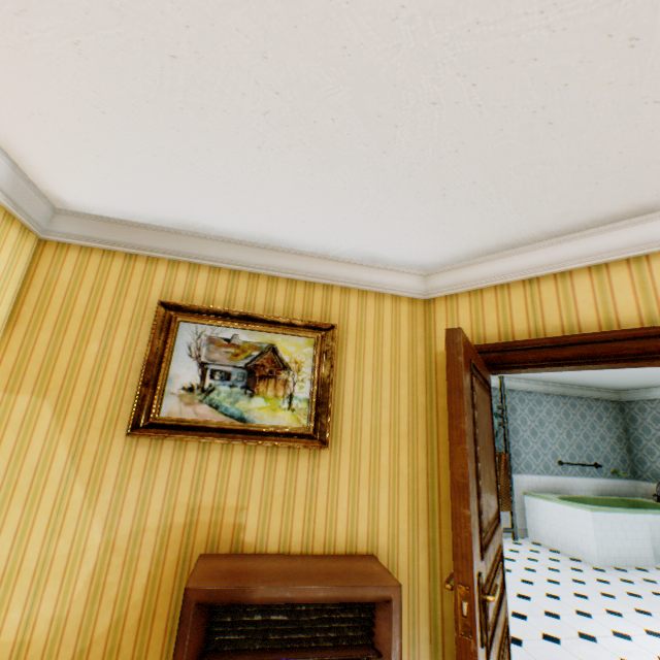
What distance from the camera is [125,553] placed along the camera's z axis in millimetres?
2098

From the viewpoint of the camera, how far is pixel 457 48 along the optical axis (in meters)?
1.32

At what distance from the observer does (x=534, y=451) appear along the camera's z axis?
23.7 feet

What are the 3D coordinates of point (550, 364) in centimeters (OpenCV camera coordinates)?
(153, 24, 229)

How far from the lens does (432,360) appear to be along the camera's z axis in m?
2.88

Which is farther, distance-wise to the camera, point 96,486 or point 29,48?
point 96,486

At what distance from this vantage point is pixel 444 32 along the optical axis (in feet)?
4.16

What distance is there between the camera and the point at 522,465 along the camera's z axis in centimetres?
705

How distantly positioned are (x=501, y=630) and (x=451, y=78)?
2819 millimetres

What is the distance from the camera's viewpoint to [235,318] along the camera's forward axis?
8.64ft

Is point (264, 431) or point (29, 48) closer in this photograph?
point (29, 48)

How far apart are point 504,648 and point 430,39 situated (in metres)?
3.00

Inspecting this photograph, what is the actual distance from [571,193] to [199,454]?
9.73 feet

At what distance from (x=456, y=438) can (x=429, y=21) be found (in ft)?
5.51

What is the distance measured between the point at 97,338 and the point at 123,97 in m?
1.60

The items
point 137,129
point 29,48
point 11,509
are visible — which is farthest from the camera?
point 11,509

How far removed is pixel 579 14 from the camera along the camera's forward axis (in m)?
1.19

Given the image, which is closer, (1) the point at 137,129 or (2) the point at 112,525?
(1) the point at 137,129

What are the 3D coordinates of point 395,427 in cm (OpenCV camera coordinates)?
(53, 80, 270)

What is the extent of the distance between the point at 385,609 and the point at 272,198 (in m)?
2.62

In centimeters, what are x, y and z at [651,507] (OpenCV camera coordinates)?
(672, 372, 690)

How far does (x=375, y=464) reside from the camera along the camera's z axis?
2580 mm

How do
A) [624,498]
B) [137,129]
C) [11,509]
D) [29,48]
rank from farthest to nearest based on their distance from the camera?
1. [624,498]
2. [11,509]
3. [137,129]
4. [29,48]
